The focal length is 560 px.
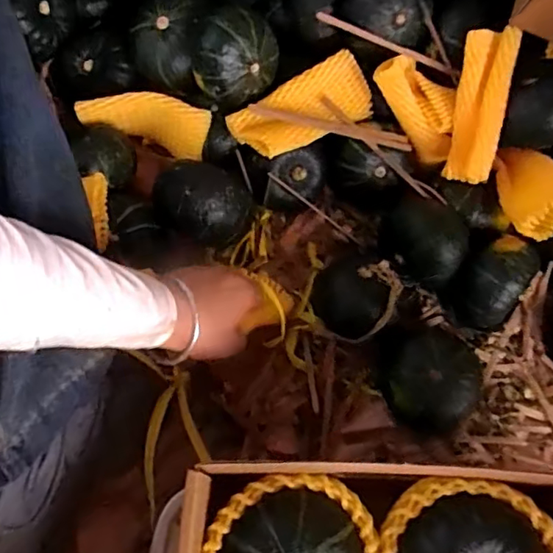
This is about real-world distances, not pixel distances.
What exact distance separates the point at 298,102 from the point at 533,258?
0.28 metres

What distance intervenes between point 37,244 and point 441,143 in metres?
0.40

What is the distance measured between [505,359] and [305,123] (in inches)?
11.76

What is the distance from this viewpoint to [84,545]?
1.544 ft

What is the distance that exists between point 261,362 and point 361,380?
97mm

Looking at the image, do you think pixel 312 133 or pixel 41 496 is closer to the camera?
pixel 41 496

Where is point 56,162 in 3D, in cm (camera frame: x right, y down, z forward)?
(-14.9, -7.7, 38.1)

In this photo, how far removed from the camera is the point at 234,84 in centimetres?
53.7

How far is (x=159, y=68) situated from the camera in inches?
22.33

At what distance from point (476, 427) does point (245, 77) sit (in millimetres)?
389

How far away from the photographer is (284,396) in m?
0.53

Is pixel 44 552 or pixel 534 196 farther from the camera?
pixel 534 196

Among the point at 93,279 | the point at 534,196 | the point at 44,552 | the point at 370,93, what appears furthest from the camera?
the point at 370,93

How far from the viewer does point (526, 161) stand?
21.51 inches

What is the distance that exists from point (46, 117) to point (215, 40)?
0.21 meters

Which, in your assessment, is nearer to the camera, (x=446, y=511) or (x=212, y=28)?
(x=446, y=511)

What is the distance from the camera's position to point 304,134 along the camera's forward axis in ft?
1.79

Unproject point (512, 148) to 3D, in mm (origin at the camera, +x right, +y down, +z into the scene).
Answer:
(231, -126, 552)

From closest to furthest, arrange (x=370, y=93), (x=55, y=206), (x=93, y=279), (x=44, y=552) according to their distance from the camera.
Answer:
(x=93, y=279) → (x=55, y=206) → (x=44, y=552) → (x=370, y=93)

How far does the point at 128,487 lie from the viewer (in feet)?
1.61

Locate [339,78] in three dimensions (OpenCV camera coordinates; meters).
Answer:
(0.063, -0.198, 0.563)

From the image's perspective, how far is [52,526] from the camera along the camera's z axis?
46.8 centimetres

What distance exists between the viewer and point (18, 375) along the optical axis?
14.58 inches
